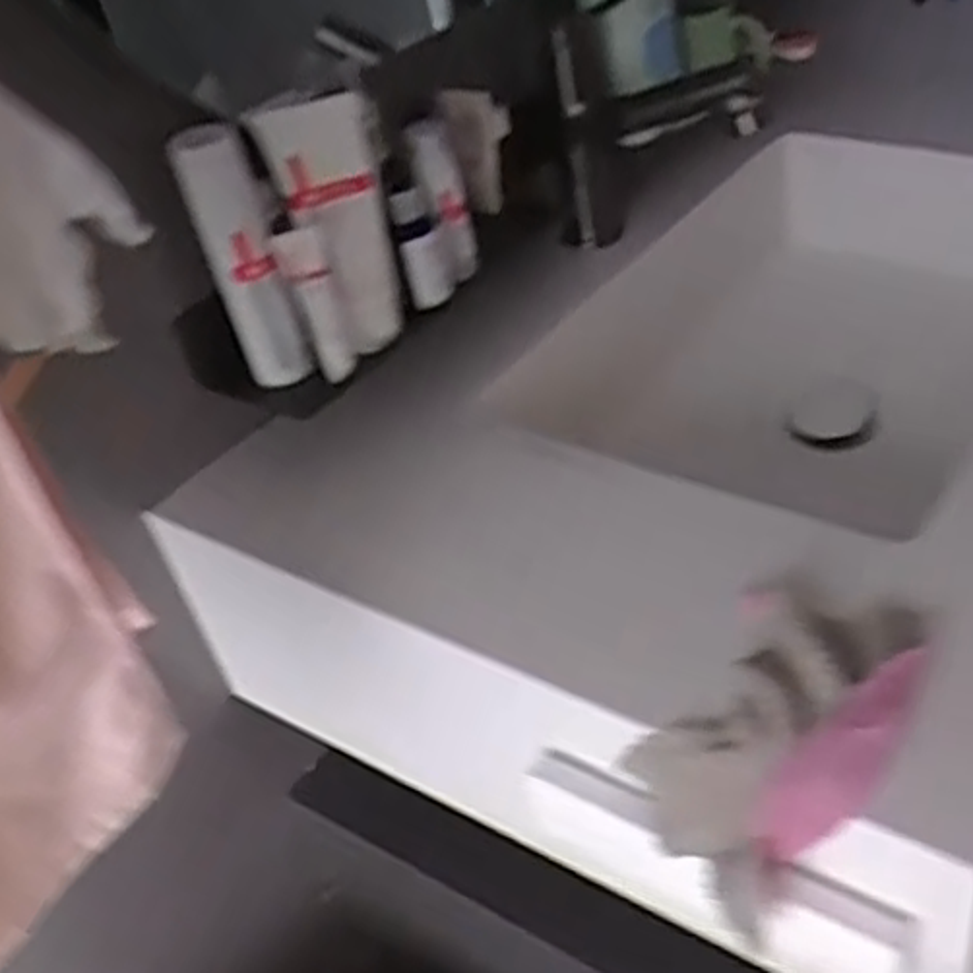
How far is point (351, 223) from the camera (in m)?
0.67
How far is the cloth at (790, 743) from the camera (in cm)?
56.2
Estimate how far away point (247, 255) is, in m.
0.65
